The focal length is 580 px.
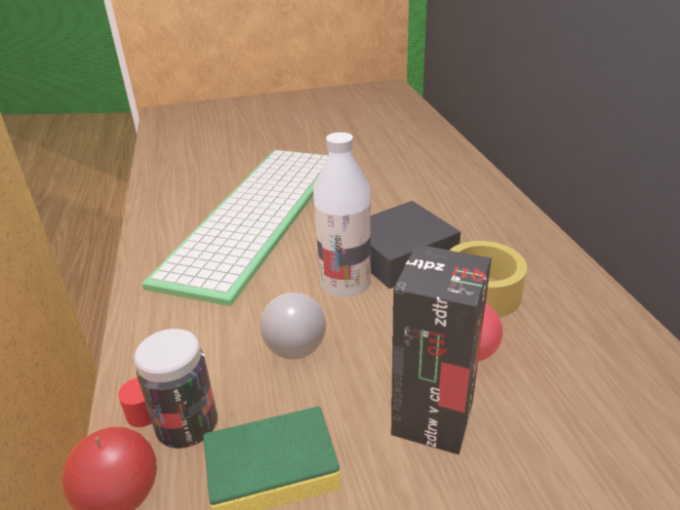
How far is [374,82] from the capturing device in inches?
57.13

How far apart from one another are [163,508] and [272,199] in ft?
1.720

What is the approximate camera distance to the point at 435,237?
76.6 centimetres

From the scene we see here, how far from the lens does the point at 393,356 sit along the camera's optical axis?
50.5cm

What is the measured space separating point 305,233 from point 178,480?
1.398ft

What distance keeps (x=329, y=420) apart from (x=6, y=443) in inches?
32.61

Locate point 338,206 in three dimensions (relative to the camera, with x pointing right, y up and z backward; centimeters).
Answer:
(-0.2, 5.7, -66.8)

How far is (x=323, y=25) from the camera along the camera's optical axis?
4.439 ft

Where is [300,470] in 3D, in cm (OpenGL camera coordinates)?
(-3.3, -18.5, -50.1)

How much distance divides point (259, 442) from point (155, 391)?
10.3 cm

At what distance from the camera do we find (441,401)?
513 mm

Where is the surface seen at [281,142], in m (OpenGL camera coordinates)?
(-0.118, 0.226, -1.159)

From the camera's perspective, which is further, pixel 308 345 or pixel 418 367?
pixel 308 345

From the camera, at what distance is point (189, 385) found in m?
0.521

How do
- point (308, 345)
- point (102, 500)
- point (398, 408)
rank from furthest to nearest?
1. point (308, 345)
2. point (398, 408)
3. point (102, 500)

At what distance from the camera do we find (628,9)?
735 mm

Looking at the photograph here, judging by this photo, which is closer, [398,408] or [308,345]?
[398,408]

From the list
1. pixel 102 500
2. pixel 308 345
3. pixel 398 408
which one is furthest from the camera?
pixel 308 345

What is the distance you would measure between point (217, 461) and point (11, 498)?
2.663 feet

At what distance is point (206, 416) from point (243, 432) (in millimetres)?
43

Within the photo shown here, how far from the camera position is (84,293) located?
2.174 metres

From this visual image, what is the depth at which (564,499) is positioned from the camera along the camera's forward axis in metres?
0.504

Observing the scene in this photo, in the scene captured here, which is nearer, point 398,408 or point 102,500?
point 102,500
